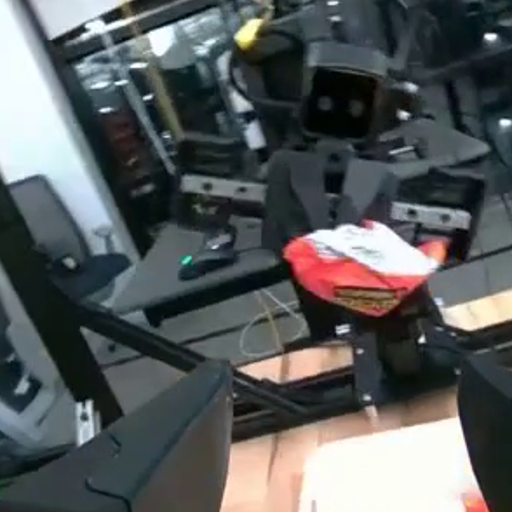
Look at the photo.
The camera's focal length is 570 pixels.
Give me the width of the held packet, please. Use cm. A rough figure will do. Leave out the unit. 5
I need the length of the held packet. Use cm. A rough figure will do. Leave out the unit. 7
